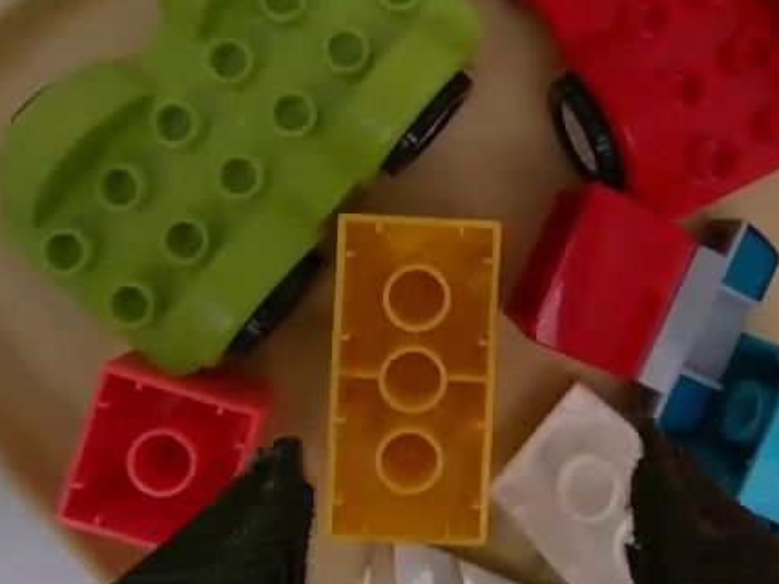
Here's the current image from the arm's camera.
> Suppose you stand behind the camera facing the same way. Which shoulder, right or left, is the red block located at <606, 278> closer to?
right
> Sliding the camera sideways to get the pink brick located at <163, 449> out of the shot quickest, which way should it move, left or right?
right
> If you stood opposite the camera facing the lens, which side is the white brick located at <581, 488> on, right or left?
left
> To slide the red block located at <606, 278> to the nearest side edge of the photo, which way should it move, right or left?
right
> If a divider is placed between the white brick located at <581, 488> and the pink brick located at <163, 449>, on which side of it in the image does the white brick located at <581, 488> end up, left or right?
right
